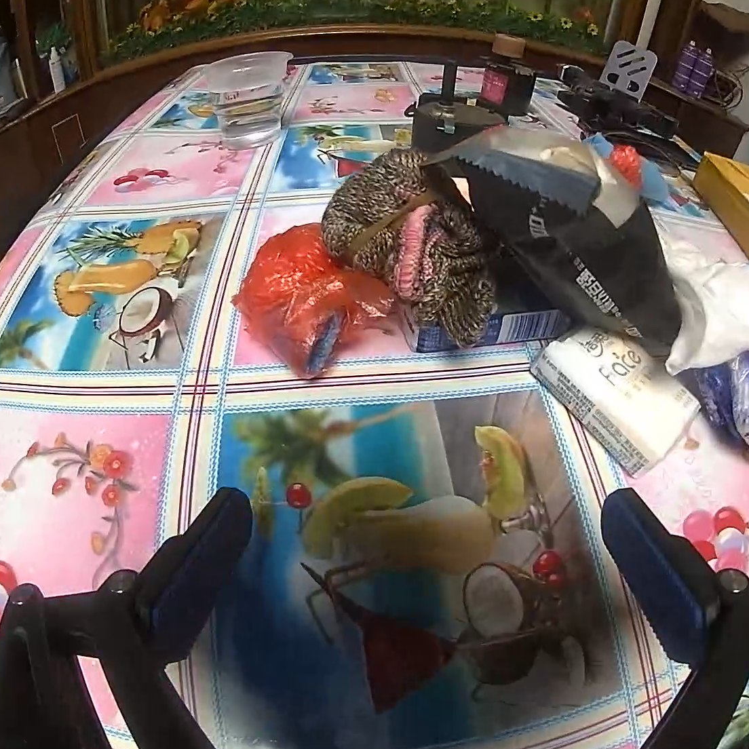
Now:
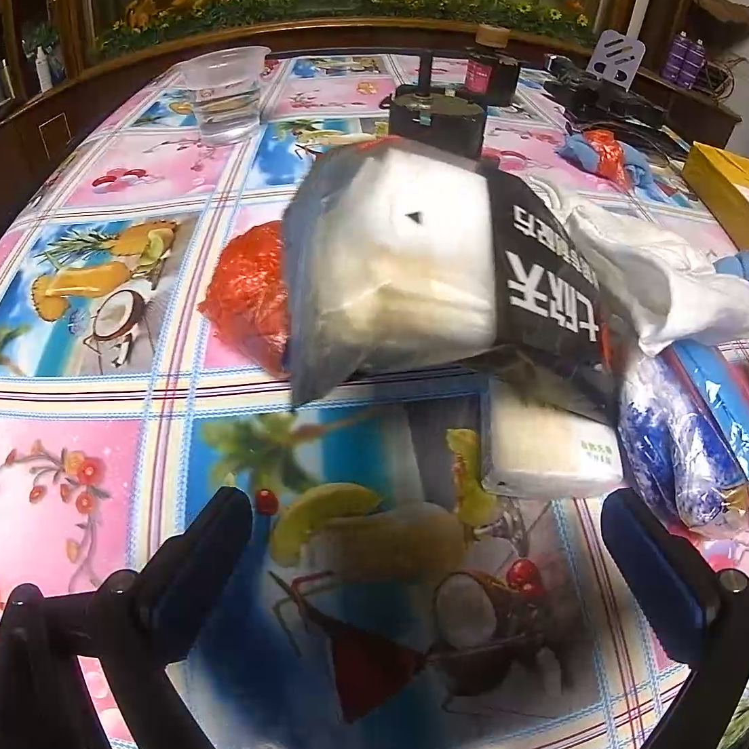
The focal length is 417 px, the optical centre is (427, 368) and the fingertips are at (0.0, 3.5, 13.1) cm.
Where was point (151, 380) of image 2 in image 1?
[180, 375]
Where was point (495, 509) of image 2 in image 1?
[522, 503]
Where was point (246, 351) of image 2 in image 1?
[276, 349]
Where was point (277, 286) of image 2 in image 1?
[310, 288]
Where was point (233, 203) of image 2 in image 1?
[258, 205]
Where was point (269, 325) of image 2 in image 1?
[299, 326]
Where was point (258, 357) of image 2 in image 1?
[287, 357]
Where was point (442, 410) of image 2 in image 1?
[470, 408]
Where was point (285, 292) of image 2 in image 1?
[317, 295]
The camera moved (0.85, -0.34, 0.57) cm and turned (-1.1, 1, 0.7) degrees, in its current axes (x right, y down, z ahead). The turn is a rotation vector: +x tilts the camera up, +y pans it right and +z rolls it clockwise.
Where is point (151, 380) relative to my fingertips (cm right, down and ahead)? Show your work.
Match in image 1: (180, 375)
Lens distortion: too large to triangulate
Depth ~ 14.8 cm
Right of the camera ~ -11.6 cm
Down from the camera ~ 0.5 cm
From the fingertips = (right, down, depth) - fingertips = (-11.6, 0.5, 14.8) - (0.0, 3.5, 13.1) = (-11.6, -3.0, 1.7) cm
Is that point where the fingertips would close? no
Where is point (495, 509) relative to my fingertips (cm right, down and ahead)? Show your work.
Match in image 1: (522, 503)
Lens distortion: too large to triangulate
Depth ~ 13.6 cm
Right of the camera ~ 2.4 cm
Down from the camera ~ 4.8 cm
From the fingertips = (right, down, depth) - fingertips = (2.4, 4.8, 13.6) - (0.0, 3.5, 13.1) = (2.4, 1.3, 0.5) cm
Is that point where the fingertips would close? maybe
